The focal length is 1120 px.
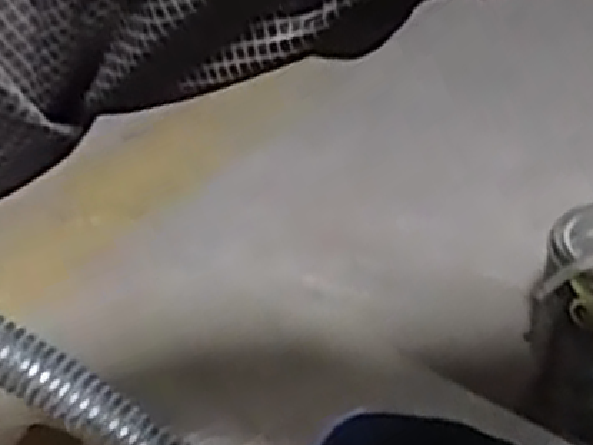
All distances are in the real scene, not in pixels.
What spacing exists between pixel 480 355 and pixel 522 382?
73 millimetres

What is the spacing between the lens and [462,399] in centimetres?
100.6

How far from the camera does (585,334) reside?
2.902 ft

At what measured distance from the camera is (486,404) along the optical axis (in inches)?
39.12

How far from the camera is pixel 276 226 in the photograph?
1.246 meters

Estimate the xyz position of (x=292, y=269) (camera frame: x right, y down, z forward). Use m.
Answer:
(-0.005, 0.054, 1.286)

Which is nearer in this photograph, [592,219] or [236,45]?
[236,45]

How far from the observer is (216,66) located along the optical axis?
0.270 meters

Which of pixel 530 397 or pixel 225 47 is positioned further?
pixel 530 397

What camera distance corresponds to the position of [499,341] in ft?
3.549

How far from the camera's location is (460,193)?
1.342m

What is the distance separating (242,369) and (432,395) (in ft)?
0.581

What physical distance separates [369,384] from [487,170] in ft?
1.337

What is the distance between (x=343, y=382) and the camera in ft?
3.437

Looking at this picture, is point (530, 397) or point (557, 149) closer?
point (530, 397)

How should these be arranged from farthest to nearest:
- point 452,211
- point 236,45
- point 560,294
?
point 452,211
point 560,294
point 236,45

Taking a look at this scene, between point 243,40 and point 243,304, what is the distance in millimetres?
1010

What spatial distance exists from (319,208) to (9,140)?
0.981 metres

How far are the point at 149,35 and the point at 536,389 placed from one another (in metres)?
0.777

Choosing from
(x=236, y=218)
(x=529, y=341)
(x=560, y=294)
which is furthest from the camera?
(x=236, y=218)

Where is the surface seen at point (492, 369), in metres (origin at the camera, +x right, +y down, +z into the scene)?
(0.183, 0.138, 1.032)

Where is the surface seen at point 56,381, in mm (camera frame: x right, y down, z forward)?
(-77, 51, 369)

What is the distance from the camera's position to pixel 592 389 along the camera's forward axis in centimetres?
90.4
